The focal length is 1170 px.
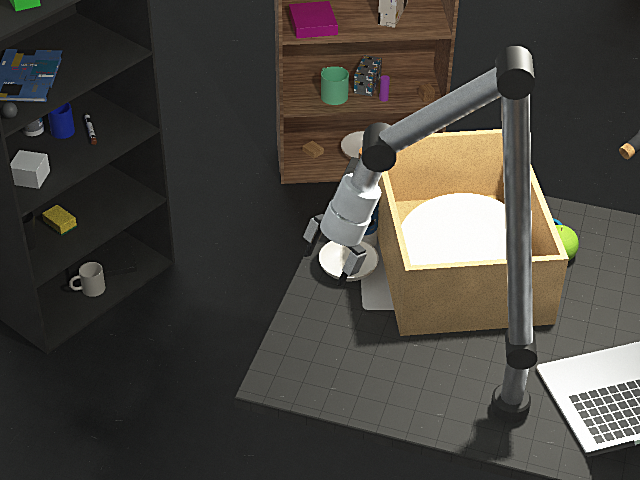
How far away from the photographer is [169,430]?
10.472 ft

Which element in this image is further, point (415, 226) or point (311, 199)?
point (311, 199)

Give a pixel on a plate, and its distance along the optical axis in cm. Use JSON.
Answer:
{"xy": [456, 230], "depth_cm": 233.6}

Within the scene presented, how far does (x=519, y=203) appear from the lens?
5.710 ft

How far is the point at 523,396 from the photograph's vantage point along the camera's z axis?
205.0 centimetres

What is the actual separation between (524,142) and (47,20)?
194.3 centimetres

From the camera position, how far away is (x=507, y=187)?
5.678ft

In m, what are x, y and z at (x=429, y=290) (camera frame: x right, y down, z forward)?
(0.200, 0.092, 2.137)

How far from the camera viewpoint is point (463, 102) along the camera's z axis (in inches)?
64.73

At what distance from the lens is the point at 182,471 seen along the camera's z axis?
3.090m

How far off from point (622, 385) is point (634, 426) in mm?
94

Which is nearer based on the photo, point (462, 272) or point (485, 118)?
point (462, 272)

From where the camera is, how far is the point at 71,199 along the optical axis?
11.489 feet

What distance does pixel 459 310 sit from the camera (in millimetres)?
2181

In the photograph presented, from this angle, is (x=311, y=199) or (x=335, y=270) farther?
(x=311, y=199)

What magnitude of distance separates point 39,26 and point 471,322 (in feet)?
5.404

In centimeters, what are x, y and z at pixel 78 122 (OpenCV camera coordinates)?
(-69.3, -33.7, 335.6)

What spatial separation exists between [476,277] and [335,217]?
43.2 cm
